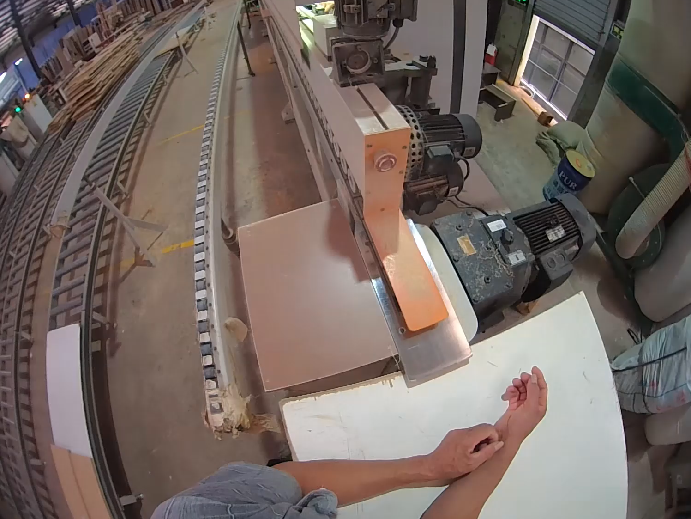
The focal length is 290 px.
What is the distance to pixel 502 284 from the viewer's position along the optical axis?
22.61 inches

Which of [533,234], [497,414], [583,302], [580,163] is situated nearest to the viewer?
[497,414]

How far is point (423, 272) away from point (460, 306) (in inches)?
4.25

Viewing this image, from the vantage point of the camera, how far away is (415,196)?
0.728m

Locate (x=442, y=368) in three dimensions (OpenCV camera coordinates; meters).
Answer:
(0.185, 0.211, 0.497)

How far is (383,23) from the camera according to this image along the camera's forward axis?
389 millimetres

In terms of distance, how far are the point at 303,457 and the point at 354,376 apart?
0.625 feet

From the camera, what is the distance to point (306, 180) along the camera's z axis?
1.934 metres

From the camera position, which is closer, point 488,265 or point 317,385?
point 317,385

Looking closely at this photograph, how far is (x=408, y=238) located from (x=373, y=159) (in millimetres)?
198

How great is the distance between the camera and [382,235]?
58.1 cm

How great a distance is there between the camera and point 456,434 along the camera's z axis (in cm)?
40.2

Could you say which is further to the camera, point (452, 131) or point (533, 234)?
point (533, 234)

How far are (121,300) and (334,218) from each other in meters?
1.969

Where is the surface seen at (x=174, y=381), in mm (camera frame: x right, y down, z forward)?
(-1006, 732, 1356)

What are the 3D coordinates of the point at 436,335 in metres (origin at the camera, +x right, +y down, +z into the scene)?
(0.173, 0.147, 0.516)

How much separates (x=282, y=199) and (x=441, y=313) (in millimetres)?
1559

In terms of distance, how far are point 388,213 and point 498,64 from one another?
3990mm

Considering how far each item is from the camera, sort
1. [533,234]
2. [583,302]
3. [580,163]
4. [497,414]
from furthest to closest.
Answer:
[580,163] > [533,234] > [583,302] > [497,414]

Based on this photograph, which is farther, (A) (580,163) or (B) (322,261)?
(A) (580,163)

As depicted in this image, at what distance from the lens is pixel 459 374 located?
19.46 inches

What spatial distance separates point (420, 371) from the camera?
49.3cm

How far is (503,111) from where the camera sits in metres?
2.357
